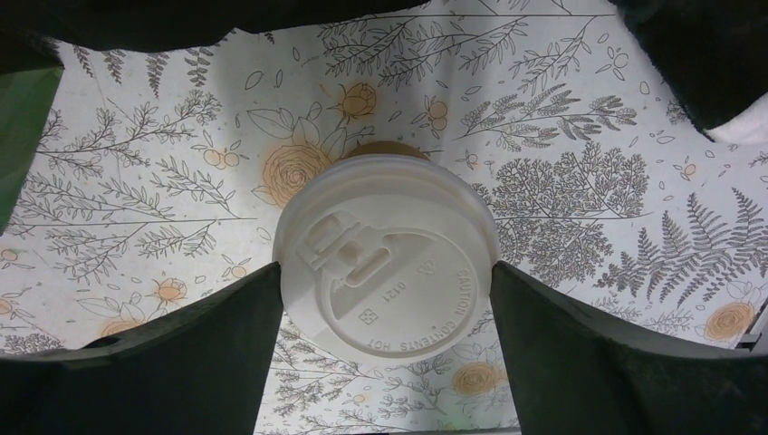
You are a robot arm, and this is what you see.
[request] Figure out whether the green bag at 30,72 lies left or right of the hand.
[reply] left
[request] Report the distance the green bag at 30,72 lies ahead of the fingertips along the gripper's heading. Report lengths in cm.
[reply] 8.4 cm
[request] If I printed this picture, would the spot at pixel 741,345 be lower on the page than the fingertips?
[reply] yes
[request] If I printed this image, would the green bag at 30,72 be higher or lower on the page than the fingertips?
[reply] higher
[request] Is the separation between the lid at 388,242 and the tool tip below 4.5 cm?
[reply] yes
